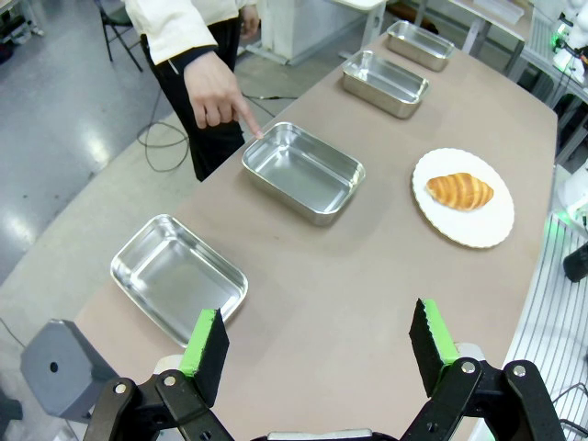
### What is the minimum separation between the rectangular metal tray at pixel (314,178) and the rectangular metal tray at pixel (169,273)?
~126 millimeters

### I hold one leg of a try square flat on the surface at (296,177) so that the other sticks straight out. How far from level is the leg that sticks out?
~89 deg

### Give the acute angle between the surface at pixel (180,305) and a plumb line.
~90 deg

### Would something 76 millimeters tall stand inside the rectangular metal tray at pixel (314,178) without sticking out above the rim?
No

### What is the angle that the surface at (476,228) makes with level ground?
~10 deg

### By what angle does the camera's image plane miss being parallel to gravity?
~61 deg

